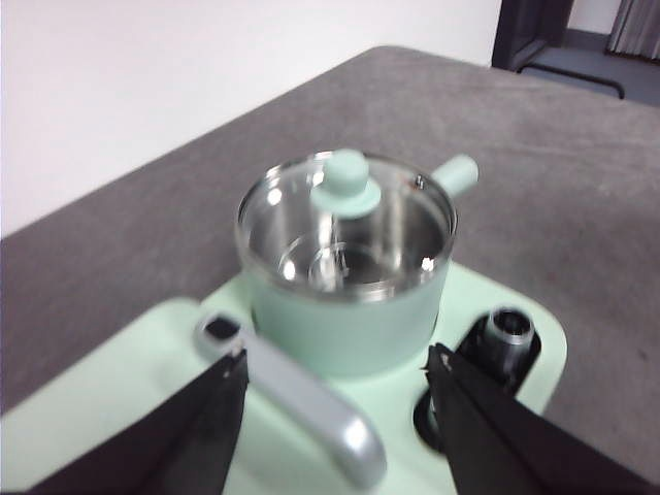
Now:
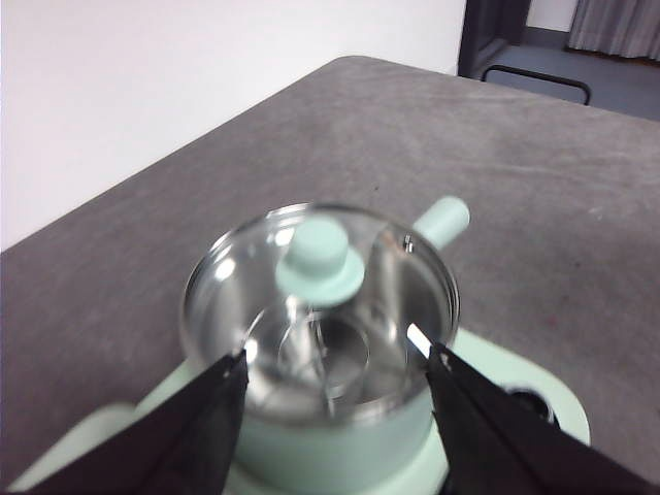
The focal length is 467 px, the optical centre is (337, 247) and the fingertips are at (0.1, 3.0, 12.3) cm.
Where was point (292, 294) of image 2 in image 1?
[322, 220]
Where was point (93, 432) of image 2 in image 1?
[164, 317]
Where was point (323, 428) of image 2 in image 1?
[338, 300]
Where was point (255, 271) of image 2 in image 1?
[295, 205]
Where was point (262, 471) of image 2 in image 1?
[290, 346]
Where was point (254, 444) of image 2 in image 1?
[285, 320]
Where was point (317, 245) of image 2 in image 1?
[344, 166]
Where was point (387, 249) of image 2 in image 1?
[401, 189]
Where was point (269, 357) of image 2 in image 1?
[302, 276]
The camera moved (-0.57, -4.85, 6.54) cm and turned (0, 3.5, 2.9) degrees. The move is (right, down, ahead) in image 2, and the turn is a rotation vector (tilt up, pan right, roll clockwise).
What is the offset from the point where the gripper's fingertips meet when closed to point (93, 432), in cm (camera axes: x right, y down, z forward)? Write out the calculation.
Match in image 1: (164, 317)
Lens distortion: small
With the camera's turn undone = (164, 317) rotated by (0, -3.5, -2.9) degrees = (135, 328)
Shift in y = 328 - 432 = -104 px
Pixels from centre = 328 - 247 = 81 px
Depth = (focal length * move down - pixels from centre * move ahead) / shift = (467 * (-4.85) - 81 * 6.54) / (-104) = (-2264.95 - 529.74) / (-104) = -2794.69 / (-104) = 26.9 cm
Right of the camera: about -14.0 cm
Down from the camera: about 10.5 cm
Offset = (right, down, depth) - fingertips = (-14.0, 10.5, 26.9) - (0.1, 3.0, 12.3) = (-14.1, 7.5, 14.6) cm
Would closing now pinch that exact spot? no
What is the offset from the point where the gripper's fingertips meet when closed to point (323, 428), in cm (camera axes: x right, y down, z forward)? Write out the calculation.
Match in image 1: (338, 300)
Lens distortion: small
With the camera's turn undone = (338, 300) rotated by (0, -3.5, -2.9) degrees = (312, 301)
Shift in y = 301 - 428 = -127 px
Pixels from centre = 301 - 247 = 54 px
Depth = (focal length * move down - pixels from centre * move ahead) / shift = (467 * (-4.85) - 54 * 6.54) / (-127) = (-2264.95 - 353.16) / (-127) = -2618.11 / (-127) = 20.6 cm
Right of the camera = (x - centre x) * depth / focal length = (323 - 337) * 20.6 / 467 = -0.6 cm
Down from the camera = (y - centre y) * depth / focal length = (428 - 247) * 20.6 / 467 = 8.0 cm
Offset = (right, down, depth) - fingertips = (-0.6, 8.0, 20.6) - (0.1, 3.0, 12.3) = (-0.7, 5.0, 8.3) cm
Would closing now pinch that exact spot? no
